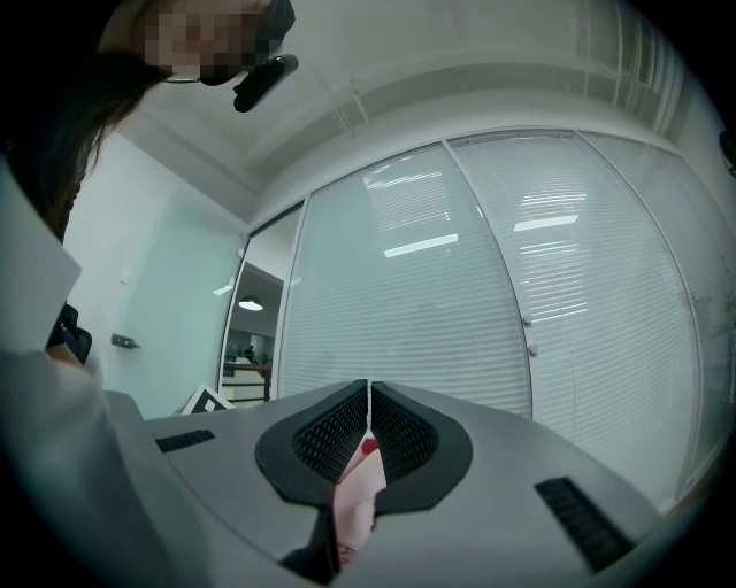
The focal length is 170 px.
Prompt: Is the spot at pixel (345, 301) less than 1100 millimeters out from the lens?
Response: yes

Prompt: the depth at the spot at pixel (255, 213)? I need it in mm. No need to be exact.
Response: 1670

Prompt: depth of the spot at pixel (282, 384)
I need it in mm. No need to be exact.
Response: 776

Prompt: ok so the spot at pixel (472, 269) and the spot at pixel (250, 325), which one is further away from the camera in this shot
Response: spot at pixel (250, 325)

Prompt: Does the spot at pixel (312, 233) appear closer to the camera than the spot at pixel (522, 301) in this picture?
Response: no

